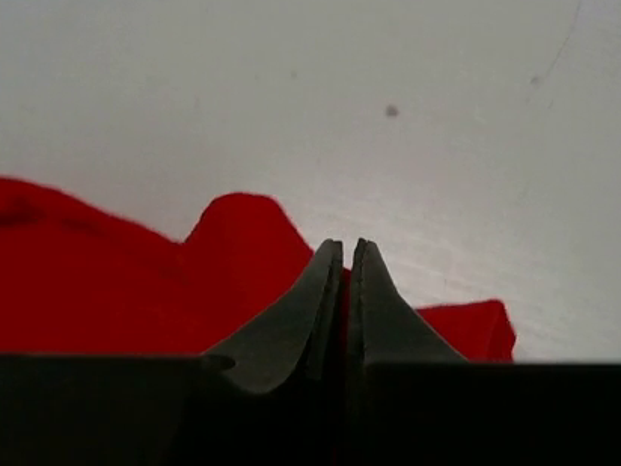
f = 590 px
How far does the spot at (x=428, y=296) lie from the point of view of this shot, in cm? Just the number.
26.9
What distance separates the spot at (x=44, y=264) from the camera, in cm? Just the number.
30.0
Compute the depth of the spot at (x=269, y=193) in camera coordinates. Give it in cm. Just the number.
29.5
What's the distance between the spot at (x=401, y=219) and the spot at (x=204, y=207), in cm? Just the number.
9.8
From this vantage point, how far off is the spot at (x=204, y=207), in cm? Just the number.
30.0
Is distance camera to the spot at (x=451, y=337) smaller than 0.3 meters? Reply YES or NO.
YES
